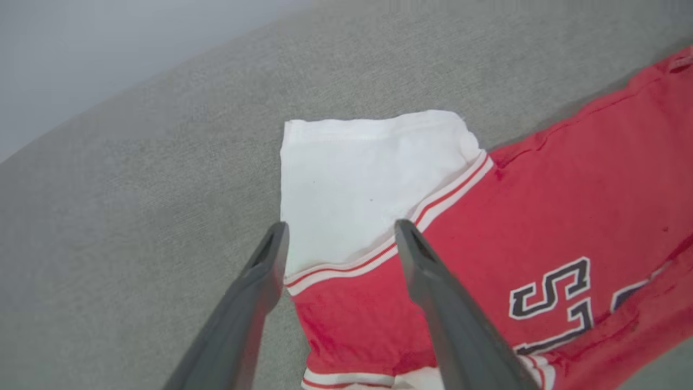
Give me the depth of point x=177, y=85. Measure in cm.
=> Close to 26.3 centimetres.
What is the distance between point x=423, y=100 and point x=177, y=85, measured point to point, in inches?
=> Somewhere around 9.6 inches.
